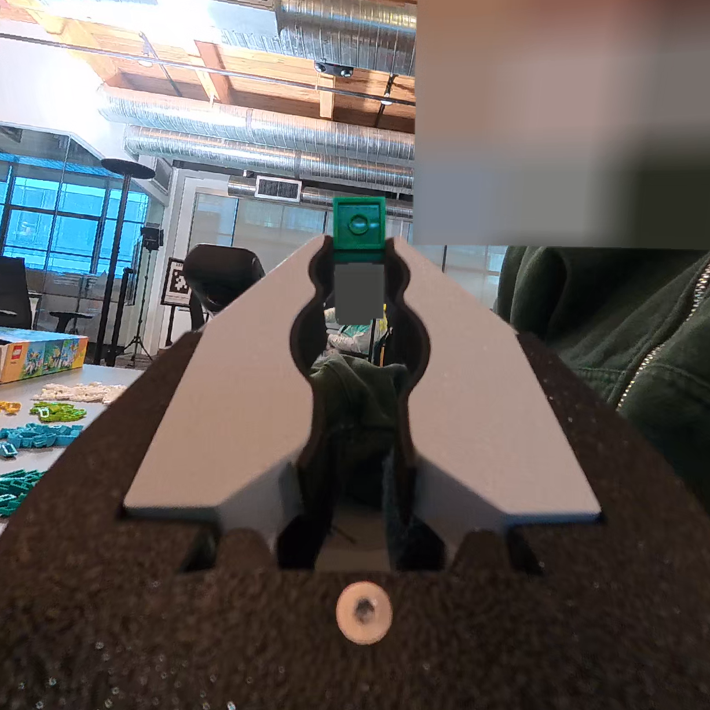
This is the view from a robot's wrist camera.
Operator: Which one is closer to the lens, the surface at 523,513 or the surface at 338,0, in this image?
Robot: The surface at 523,513.
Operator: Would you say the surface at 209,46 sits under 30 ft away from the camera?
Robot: Yes.
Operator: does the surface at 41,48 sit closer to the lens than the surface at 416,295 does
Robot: No.
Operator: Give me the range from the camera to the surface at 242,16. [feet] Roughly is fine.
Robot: 8 ft.
